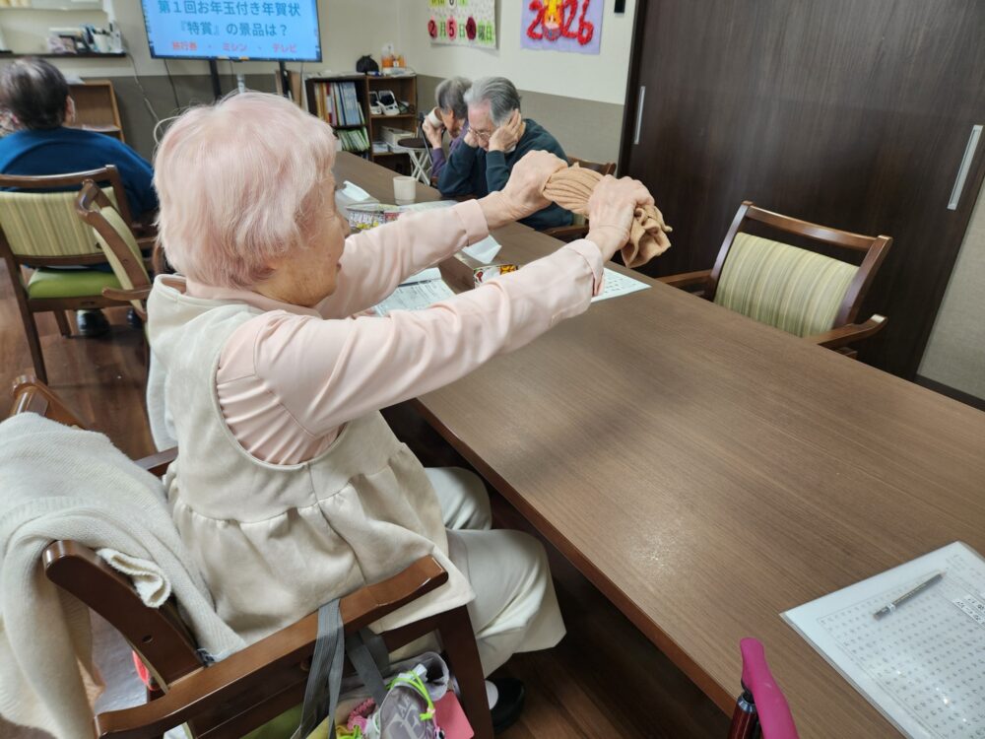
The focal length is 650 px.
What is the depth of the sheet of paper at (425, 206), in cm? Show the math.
Edges: (399, 209), (456, 202)
Physical size across the line of sight ~ 22.3 cm
Apparent size = sqrt((456 - 399)**2 + (209 - 202)**2) = 57 px
Distance from the camera = focal length * physical size / apparent size = 650 * 22.3 / 57 = 254.3 cm
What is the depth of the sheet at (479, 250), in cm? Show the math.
Edges: (470, 259), (500, 244)
Physical size across the line of sight ~ 10.2 cm
Apparent size = sqrt((500 - 470)**2 + (259 - 244)**2) = 34 px
Distance from the camera = focal length * physical size / apparent size = 650 * 10.2 / 34 = 195.0 cm
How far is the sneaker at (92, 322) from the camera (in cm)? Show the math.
Edges: (76, 324), (109, 324)
Physical size across the line of sight ~ 16.2 cm
Apparent size = 109 - 76 = 33 px
Distance from the camera = focal length * physical size / apparent size = 650 * 16.2 / 33 = 319.1 cm
